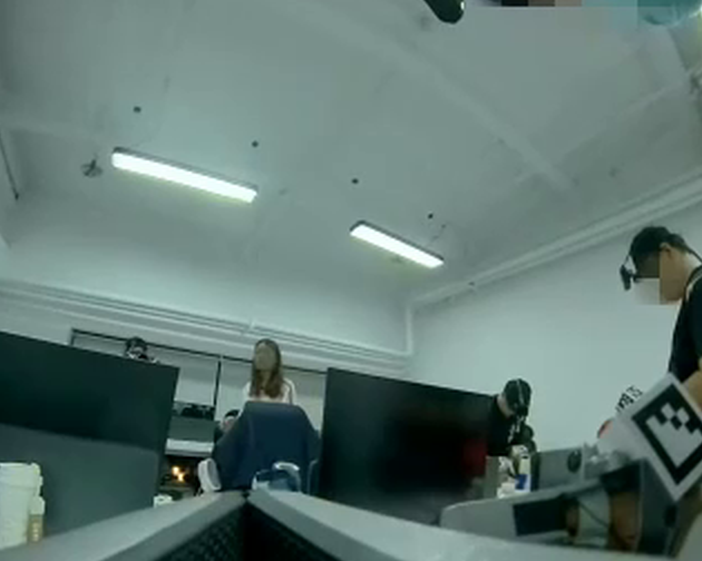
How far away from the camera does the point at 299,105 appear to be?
8.438 feet

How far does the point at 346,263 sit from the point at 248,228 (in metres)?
1.44

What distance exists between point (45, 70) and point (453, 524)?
11.166 feet

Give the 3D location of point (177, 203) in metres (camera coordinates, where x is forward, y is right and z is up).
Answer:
(3.273, -1.812, 0.885)

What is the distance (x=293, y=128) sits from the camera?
274.8 cm

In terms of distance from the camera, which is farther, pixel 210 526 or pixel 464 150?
pixel 464 150

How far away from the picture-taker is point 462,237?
164.50 inches

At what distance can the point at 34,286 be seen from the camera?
2.22m

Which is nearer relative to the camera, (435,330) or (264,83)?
(264,83)

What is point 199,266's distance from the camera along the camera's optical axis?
347.4cm

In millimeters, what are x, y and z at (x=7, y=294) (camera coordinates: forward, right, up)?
(2141, -3252, -50)

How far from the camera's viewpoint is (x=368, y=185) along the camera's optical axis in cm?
341.6

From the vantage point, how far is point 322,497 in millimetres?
577

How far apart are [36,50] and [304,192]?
2706 mm

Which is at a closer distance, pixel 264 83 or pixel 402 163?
pixel 264 83

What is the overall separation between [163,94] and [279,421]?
2.58 meters

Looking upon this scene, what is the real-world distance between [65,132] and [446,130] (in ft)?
10.57

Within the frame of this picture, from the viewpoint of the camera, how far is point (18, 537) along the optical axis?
10.89 inches

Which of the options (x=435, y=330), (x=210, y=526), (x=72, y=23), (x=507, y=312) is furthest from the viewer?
(x=435, y=330)

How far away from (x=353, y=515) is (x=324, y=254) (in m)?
4.30

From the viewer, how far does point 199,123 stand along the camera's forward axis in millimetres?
2541

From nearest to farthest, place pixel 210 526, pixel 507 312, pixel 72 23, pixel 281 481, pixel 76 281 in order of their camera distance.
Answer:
pixel 210 526 < pixel 281 481 < pixel 72 23 < pixel 76 281 < pixel 507 312

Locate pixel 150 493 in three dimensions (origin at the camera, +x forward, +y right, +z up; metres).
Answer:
(0.506, -0.374, -0.431)
